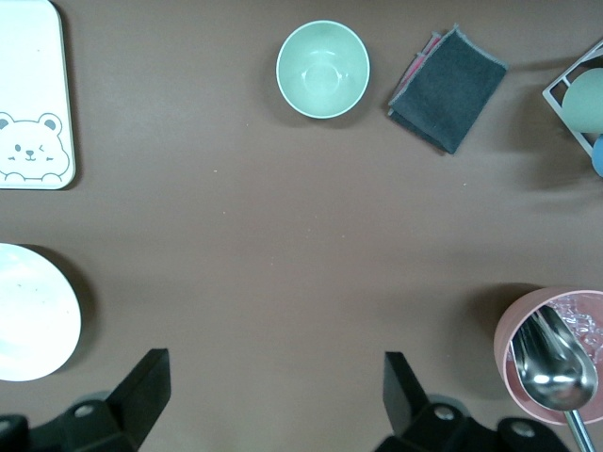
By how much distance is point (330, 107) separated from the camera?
1.641 feet

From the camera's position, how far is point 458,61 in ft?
1.601

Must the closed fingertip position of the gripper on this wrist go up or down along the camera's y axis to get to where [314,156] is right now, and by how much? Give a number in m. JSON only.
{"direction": "up", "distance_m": 0.163}

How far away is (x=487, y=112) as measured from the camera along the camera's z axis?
1.689 feet

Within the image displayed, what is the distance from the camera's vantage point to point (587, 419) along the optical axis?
0.497 m

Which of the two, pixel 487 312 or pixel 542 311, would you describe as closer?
pixel 542 311

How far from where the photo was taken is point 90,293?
1.891 feet

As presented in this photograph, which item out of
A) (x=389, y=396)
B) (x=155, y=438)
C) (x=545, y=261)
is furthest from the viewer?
(x=155, y=438)

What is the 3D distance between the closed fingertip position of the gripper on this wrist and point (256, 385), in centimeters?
48.1

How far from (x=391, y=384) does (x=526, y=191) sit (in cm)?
50.8

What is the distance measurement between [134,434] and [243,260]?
444mm

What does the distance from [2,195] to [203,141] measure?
1.063ft

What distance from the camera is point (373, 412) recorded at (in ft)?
1.968

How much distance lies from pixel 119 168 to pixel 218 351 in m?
0.324

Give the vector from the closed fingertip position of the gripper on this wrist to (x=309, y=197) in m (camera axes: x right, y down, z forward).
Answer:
(0.019, -0.105, 0.378)

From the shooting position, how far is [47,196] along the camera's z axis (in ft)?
1.809

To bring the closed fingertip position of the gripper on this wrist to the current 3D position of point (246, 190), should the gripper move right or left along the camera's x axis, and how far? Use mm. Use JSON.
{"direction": "left", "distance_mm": 75}

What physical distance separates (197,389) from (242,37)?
0.550 meters

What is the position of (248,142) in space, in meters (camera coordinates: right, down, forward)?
(-0.081, -0.123, 0.530)

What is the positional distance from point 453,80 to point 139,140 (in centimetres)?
45.2

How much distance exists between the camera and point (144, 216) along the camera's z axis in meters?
0.553

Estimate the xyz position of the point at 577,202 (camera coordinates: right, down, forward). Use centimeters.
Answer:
(40.3, -3.6, 53.3)

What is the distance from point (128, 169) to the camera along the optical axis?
1.775 ft

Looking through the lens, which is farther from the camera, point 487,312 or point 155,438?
point 155,438

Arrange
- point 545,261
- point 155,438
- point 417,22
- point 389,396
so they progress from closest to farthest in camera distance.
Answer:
point 389,396 → point 417,22 → point 545,261 → point 155,438

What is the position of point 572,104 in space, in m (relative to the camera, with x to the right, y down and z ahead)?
(0.350, -0.160, 0.471)

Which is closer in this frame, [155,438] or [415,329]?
[415,329]
